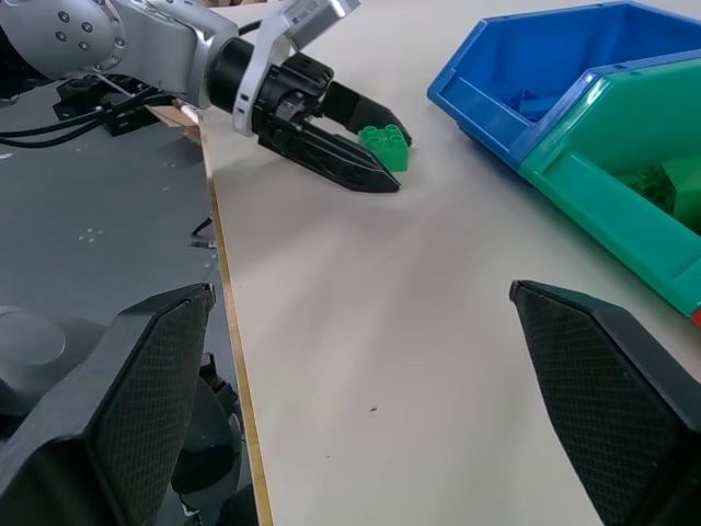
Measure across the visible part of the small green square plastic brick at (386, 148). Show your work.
Actual size ~ 2.8 cm
Endpoints: (367, 148), (408, 148)
Size in the image = 408 - 367 = 41 px
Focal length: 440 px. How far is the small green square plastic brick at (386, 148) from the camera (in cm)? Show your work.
Distance = focal length * actual size / size in the image = 440 * 2.8 / 41 = 30.0 cm
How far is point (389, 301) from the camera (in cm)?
22.8
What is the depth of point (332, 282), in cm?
24.0
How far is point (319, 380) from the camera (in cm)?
19.6
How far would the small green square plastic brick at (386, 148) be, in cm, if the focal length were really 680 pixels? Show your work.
Distance = focal length * actual size / size in the image = 680 * 2.8 / 41 = 46.4 cm
